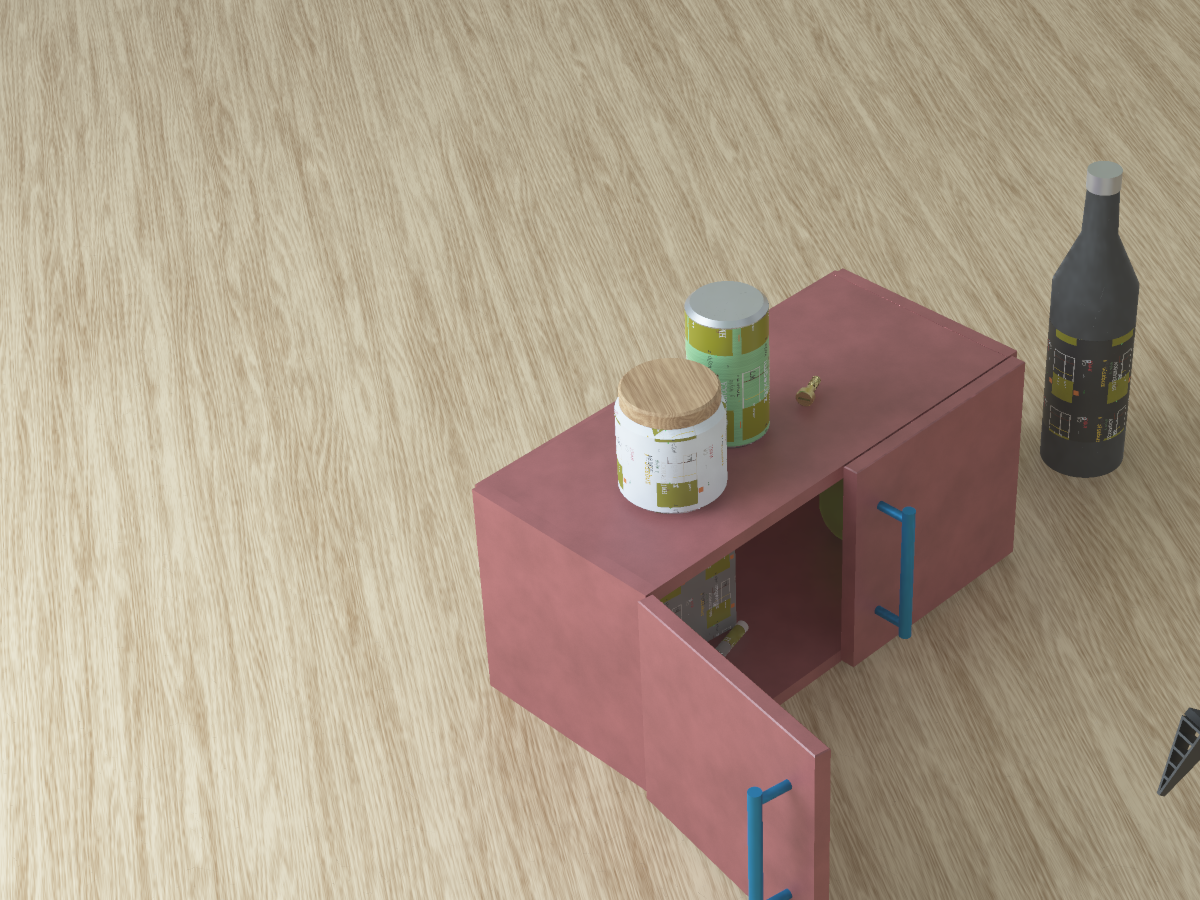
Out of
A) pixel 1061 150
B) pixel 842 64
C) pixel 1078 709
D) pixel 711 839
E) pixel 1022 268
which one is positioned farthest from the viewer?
pixel 842 64

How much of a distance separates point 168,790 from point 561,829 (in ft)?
1.057

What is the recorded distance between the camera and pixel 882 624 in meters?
2.119

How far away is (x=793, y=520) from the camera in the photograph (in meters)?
2.263

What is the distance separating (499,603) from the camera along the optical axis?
2048 millimetres

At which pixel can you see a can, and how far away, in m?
(733, 352), 1.969 m

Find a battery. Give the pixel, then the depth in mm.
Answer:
[732,638], 2121 mm

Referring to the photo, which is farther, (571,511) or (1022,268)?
(1022,268)

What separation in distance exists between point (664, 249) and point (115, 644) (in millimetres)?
782

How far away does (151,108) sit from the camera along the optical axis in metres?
2.971

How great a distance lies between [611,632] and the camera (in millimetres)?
1942

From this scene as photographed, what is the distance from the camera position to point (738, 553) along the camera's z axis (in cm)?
222.8

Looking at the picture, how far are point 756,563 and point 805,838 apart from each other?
457 mm

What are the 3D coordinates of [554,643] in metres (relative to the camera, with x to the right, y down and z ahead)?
(-0.036, 0.154, 2.013)

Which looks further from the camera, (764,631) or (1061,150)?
(1061,150)

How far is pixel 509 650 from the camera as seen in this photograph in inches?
81.52

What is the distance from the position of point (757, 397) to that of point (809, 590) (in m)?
0.247

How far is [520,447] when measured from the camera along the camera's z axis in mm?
2392

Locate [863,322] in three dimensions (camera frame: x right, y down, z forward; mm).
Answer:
(225, -109, 2168)
